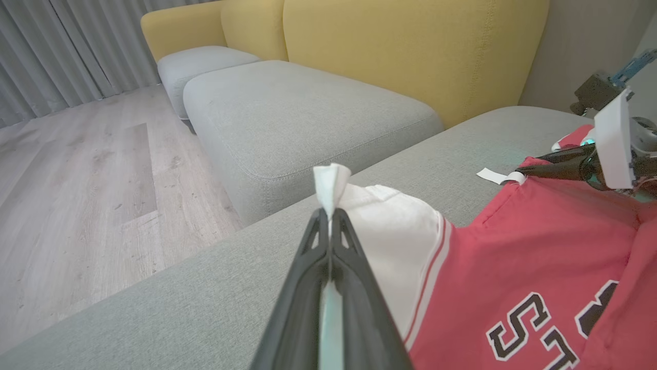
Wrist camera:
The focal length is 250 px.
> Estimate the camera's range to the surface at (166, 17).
It's about 1985 millimetres away.
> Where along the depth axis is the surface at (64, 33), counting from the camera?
Around 2181 millimetres.
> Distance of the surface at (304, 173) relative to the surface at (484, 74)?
About 535 millimetres.
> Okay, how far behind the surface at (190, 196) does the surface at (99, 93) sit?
My estimate is 1503 millimetres.
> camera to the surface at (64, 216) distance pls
It's roughly 1011 millimetres from the lens.
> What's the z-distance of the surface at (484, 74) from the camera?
Maybe 628 millimetres.
